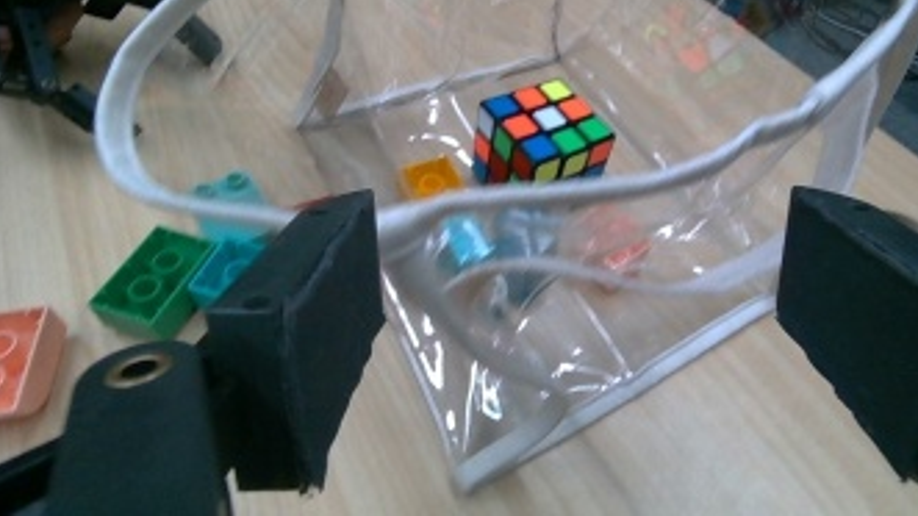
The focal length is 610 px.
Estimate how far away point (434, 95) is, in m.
0.419
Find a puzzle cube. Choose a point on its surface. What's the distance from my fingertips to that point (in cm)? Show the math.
Where the fingertips would meet: pixel (576, 218), depth ≈ 11.2 cm
Puzzle cube: pixel (544, 140), depth ≈ 32.0 cm
Forward = object depth − fingertip depth = 32.0 − 11.2 = 20.8 cm
Right of the fingertips ≈ 0.0 cm
Down from the fingertips ≈ -2.9 cm
Total distance = √(forward² + right² + down²) = √(20.8² + 0.0² + (-2.9)²) = 21.0 cm
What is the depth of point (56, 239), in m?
0.307
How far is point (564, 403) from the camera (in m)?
0.273
